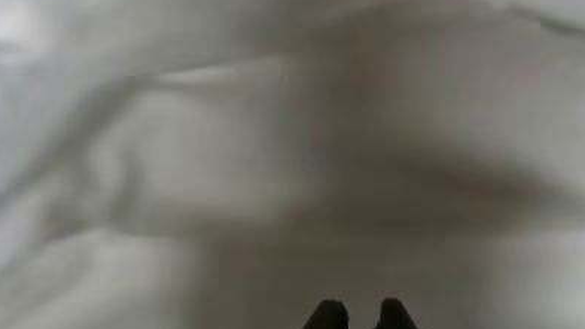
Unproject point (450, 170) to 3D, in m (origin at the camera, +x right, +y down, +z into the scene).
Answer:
(0.046, 0.002, 0.136)

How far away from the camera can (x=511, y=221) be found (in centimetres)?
13.0

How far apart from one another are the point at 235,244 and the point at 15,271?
0.221 feet

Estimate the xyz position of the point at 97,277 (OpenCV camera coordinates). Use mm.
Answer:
(-58, 34, 154)

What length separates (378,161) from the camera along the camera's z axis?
0.463ft

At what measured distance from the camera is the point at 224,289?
0.147 m

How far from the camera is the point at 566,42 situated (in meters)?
0.133

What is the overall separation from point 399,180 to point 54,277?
0.354 ft

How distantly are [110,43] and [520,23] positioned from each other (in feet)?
0.427

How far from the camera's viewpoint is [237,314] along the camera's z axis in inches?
5.69

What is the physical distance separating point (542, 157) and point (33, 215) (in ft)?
0.502

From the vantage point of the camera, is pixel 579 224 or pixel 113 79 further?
pixel 113 79

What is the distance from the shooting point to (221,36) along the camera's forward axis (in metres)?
0.157

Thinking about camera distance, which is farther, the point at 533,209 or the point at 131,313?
the point at 131,313

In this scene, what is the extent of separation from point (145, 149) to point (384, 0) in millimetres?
87

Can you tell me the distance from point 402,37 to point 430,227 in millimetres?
58

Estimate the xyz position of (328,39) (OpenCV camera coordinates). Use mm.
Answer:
(12, -39, 150)

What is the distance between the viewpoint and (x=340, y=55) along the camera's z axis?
0.148 m

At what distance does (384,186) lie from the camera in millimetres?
140

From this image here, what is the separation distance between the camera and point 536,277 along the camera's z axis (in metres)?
0.126

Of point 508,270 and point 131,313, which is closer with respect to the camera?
point 508,270
